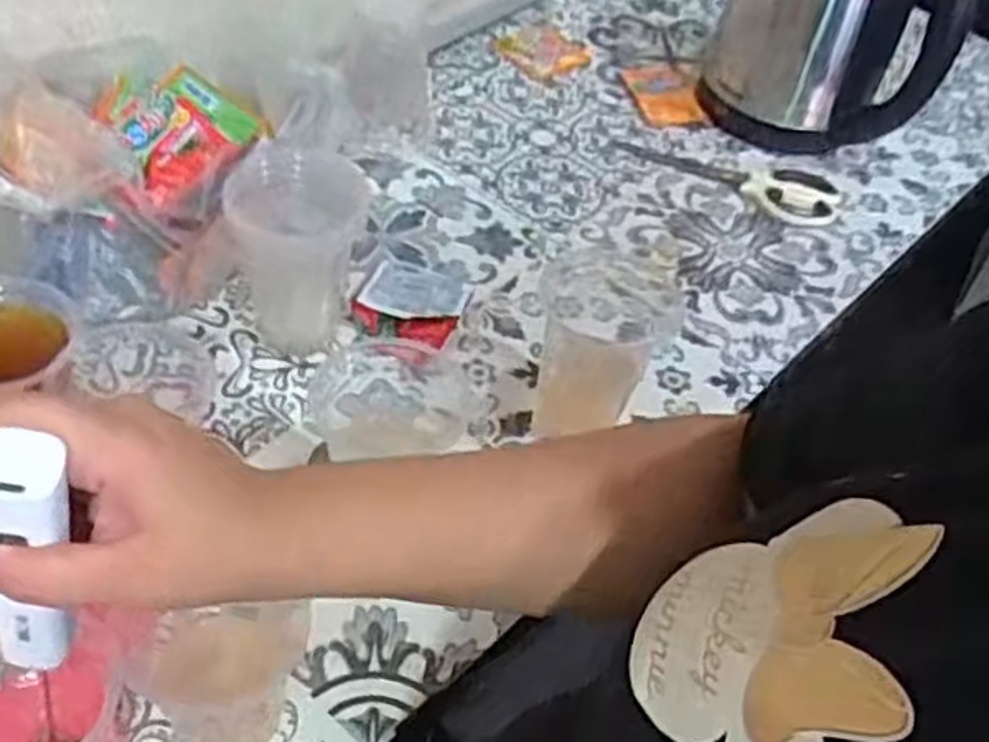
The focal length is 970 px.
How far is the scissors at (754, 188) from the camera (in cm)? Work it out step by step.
Edge pixels: (617, 141), (839, 210)
True size across the line of sight ≈ 20.8 cm
Size in the image = √((839 − 617)² + (210 − 141)²) = 232 px
Distance = focal length × true size ÷ size in the image = 970 × 20.8 ÷ 232 = 87.0 cm
